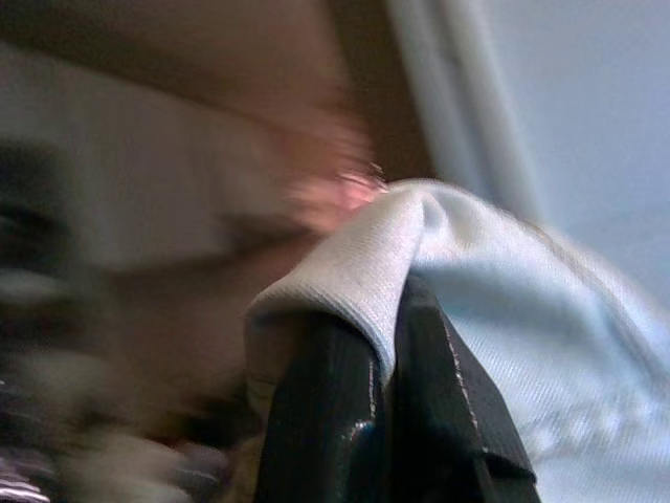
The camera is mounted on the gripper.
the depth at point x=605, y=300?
10.4 cm.
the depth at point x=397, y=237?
8.8 cm.
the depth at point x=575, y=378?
9.8 cm.
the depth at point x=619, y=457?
9.1 cm.
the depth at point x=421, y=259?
9.4 cm.
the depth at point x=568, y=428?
9.5 cm.
